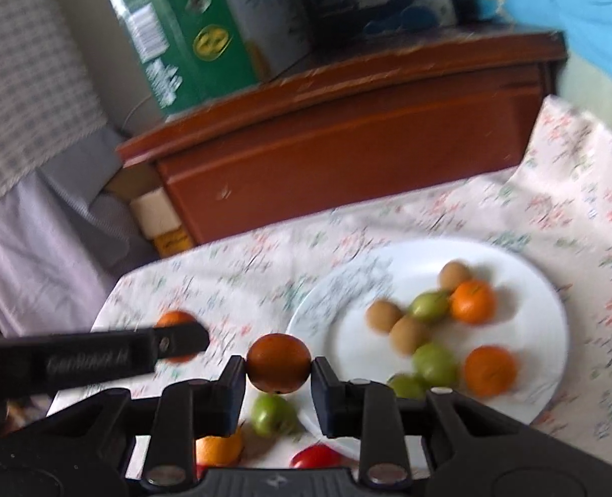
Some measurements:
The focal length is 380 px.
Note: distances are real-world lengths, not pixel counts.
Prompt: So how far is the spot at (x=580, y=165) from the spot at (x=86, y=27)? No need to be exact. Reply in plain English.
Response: The distance of the spot at (x=580, y=165) from the spot at (x=86, y=27) is about 89 cm.

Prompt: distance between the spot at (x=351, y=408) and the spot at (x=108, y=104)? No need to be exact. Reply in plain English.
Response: In the real scene, the spot at (x=351, y=408) and the spot at (x=108, y=104) are separated by 86 cm, point to point.

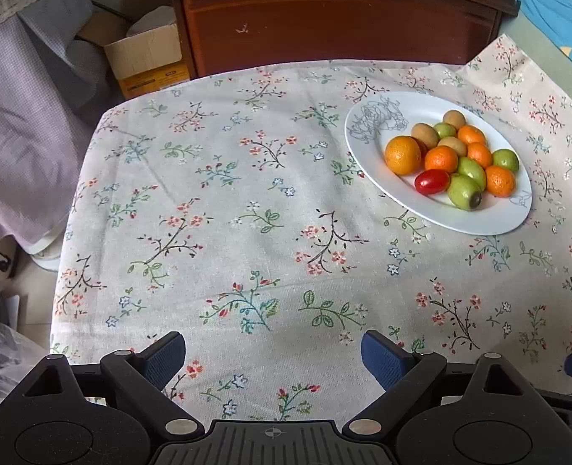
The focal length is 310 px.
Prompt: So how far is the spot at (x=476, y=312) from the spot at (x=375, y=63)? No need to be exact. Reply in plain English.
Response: The distance of the spot at (x=476, y=312) from the spot at (x=375, y=63) is about 35 cm.

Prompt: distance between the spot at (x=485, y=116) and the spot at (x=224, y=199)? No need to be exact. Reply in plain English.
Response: In the real scene, the spot at (x=485, y=116) and the spot at (x=224, y=199) are separated by 34 cm, point to point.

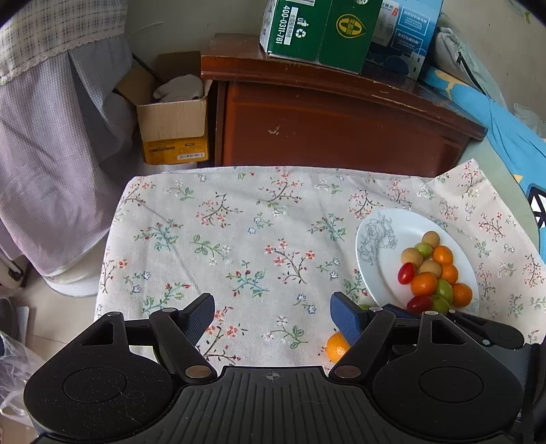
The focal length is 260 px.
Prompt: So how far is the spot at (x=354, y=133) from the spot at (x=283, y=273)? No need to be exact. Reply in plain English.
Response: The distance of the spot at (x=354, y=133) from the spot at (x=283, y=273) is about 23 cm.

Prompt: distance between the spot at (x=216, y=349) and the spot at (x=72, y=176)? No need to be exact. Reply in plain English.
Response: In the real scene, the spot at (x=216, y=349) and the spot at (x=72, y=176) are separated by 37 cm, point to point.

